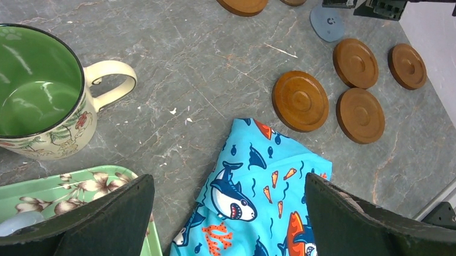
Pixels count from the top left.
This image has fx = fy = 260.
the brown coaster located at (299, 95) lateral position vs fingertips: right by 0.121 m
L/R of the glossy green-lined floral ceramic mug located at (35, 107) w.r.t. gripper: left
